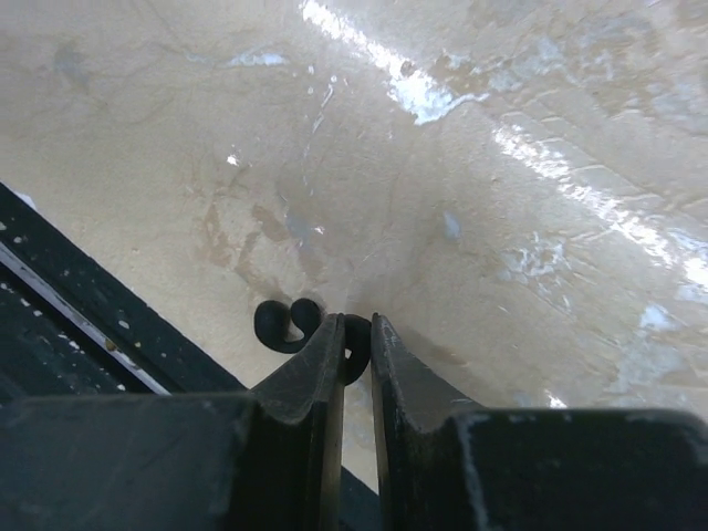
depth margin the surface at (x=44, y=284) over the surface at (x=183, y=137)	3.7 cm
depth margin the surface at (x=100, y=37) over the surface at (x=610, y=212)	4.1 cm
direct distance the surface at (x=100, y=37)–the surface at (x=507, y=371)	22.1 cm
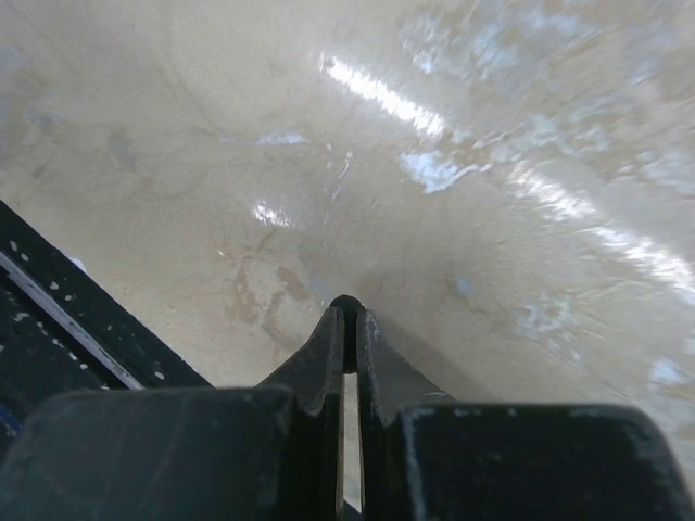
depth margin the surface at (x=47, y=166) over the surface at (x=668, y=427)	8.6 cm
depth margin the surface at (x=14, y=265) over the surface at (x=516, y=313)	9.4 cm
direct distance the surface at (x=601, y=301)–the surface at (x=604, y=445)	14.2 cm
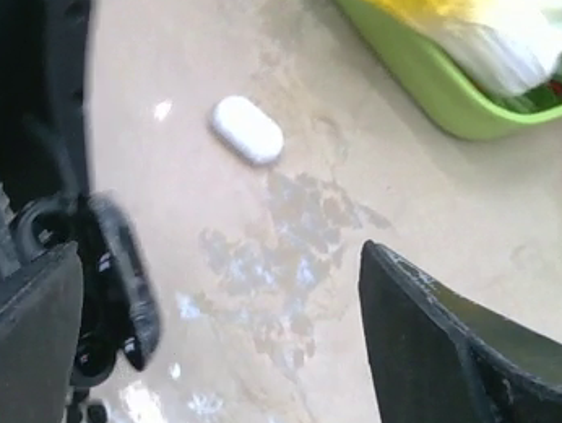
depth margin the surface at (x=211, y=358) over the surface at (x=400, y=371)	34.8 cm
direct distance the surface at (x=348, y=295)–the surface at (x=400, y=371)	41.0 cm
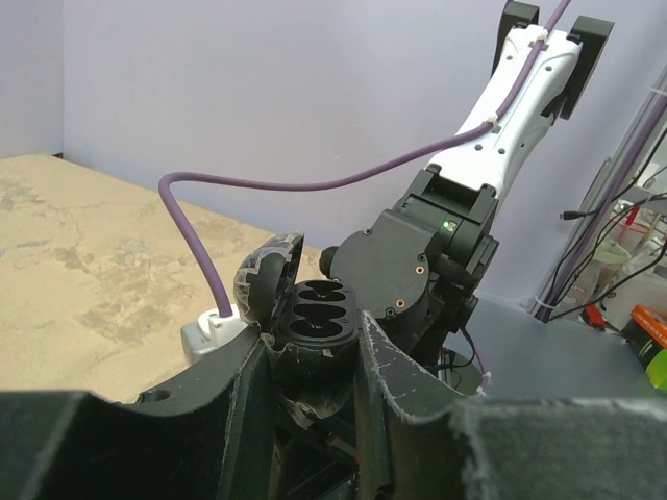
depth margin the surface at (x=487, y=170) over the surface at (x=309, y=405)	20.0 cm
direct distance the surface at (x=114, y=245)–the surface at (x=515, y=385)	60.3 cm
